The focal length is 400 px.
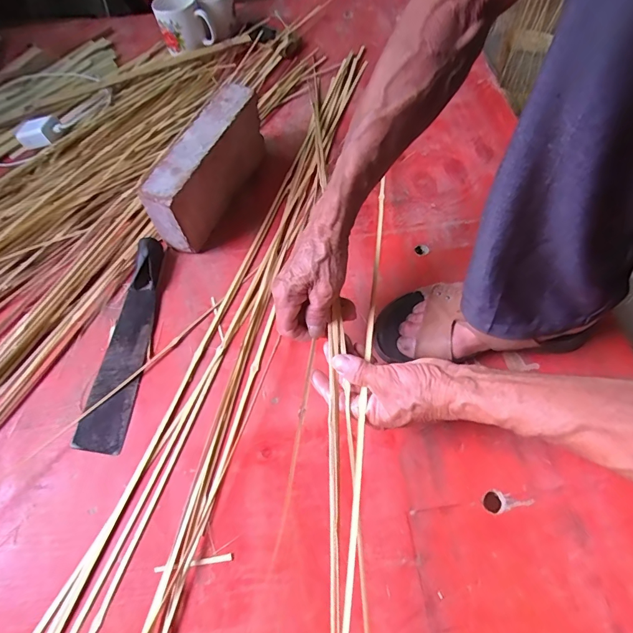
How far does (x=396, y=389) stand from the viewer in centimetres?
35.8

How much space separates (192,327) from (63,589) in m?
0.30

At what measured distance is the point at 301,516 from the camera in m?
0.42

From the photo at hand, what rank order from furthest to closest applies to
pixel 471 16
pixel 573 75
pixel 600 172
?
pixel 471 16, pixel 600 172, pixel 573 75

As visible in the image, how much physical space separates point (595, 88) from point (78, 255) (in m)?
0.60

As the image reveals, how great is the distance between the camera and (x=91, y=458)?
443 mm

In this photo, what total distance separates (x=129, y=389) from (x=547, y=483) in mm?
489

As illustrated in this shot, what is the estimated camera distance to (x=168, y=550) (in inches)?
16.00

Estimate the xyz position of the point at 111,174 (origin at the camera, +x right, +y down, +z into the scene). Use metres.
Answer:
(-0.315, -0.219, 0.610)

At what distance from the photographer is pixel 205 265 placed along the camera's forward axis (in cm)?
56.4

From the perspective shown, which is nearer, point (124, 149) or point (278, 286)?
point (278, 286)

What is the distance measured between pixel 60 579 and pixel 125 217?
17.83 inches

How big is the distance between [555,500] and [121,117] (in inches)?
32.59

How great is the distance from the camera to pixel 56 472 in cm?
44.1

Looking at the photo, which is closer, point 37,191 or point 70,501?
point 70,501

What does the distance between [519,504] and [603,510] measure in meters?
0.09

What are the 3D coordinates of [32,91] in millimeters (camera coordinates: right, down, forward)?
(-529, -419, 741)

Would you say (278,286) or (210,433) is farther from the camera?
(210,433)

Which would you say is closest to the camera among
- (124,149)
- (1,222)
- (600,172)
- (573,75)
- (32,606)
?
(573,75)

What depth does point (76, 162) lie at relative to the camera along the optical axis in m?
0.62

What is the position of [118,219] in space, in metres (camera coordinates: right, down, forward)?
(-0.291, -0.143, 0.585)

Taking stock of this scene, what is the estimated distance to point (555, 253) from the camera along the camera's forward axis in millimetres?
322

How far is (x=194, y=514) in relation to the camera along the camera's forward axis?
419 mm
